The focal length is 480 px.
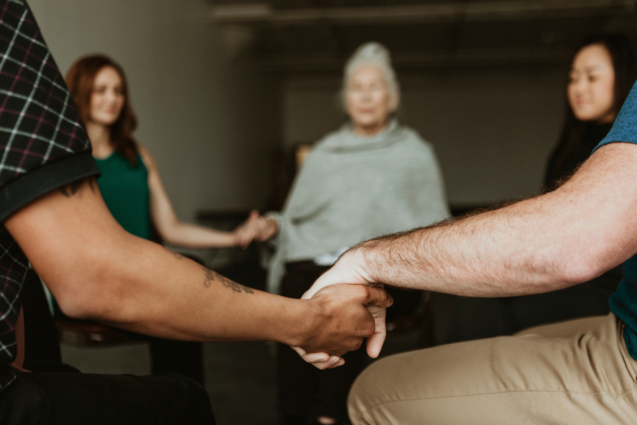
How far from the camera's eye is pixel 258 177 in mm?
8055

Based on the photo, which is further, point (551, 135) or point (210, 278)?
point (551, 135)

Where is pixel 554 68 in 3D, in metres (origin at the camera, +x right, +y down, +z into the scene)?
(4.42, -2.69, 8.95)

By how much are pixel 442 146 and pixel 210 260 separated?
20.4 ft

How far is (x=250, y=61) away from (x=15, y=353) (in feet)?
24.0

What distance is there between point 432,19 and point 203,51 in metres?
2.95

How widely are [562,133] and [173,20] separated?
380cm

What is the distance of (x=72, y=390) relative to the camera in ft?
2.05

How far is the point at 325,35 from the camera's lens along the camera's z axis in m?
6.95

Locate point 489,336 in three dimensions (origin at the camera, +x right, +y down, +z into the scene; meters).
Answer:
(0.56, 0.41, 1.57)

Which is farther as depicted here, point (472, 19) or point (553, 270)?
point (472, 19)

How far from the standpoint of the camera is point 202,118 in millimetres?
5223

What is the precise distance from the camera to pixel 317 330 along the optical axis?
844 millimetres

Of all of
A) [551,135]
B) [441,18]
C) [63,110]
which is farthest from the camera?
[551,135]

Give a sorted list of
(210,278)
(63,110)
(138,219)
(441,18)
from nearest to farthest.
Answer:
(63,110) < (210,278) < (138,219) < (441,18)

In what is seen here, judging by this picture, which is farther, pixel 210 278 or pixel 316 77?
pixel 316 77

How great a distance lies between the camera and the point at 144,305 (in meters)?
0.64

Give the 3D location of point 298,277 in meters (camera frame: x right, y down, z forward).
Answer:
(-0.07, 0.23, 1.70)

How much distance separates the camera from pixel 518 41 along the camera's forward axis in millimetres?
7301

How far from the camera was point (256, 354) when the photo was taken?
8.54 feet

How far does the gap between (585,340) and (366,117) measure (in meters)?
1.41

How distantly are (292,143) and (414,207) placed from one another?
327 inches

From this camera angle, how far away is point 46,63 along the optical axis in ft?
1.93
